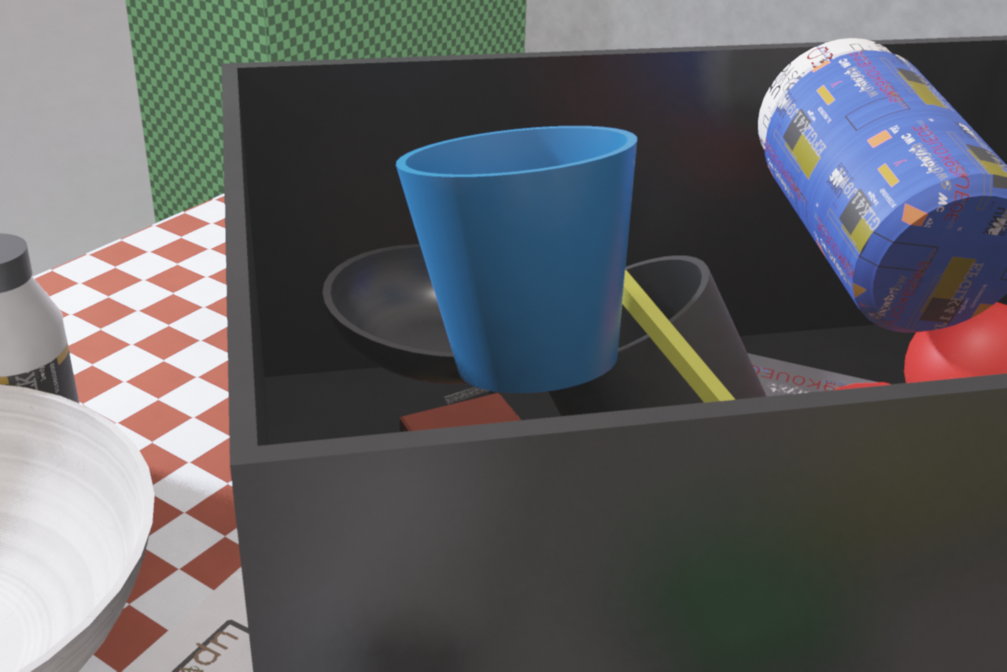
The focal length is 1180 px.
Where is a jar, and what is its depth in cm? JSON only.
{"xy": [889, 185], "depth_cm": 46.5}
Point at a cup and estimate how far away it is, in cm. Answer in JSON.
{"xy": [526, 249], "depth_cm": 36.1}
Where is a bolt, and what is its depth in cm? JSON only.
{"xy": [463, 395], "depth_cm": 59.9}
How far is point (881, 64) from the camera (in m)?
0.519
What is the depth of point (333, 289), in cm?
46.5
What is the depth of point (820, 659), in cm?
36.9
